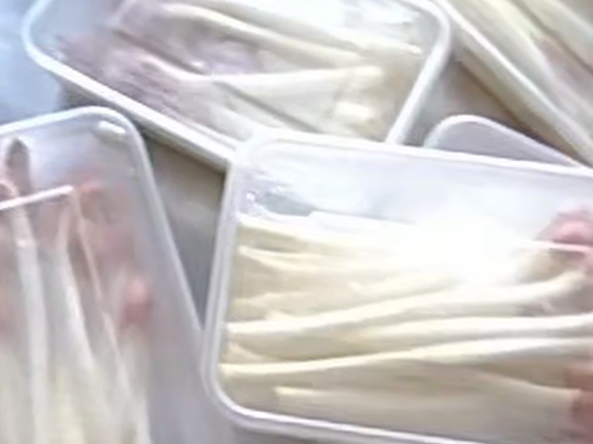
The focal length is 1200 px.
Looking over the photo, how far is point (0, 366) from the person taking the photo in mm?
457

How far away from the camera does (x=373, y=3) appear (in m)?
0.52

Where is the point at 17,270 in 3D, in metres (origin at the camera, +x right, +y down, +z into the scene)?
(-0.110, 0.019, 0.469)

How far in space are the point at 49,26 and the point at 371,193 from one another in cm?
15.9

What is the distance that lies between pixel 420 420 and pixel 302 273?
6.5 centimetres

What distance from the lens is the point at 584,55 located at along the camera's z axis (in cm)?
52.7

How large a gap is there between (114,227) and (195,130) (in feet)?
0.17

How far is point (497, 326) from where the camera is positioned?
433 millimetres

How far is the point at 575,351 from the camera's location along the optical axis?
429mm

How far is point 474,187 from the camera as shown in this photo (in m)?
0.47

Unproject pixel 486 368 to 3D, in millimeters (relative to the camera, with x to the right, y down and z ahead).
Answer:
(65, 50, 428)

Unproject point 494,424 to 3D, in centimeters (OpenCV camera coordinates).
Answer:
(6.7, 6.9, 42.5)

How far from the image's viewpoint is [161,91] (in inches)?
19.81

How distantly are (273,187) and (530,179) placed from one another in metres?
0.10

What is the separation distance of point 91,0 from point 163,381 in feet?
0.55

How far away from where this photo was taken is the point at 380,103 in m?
0.51

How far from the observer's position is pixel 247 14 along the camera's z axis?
51.5 centimetres
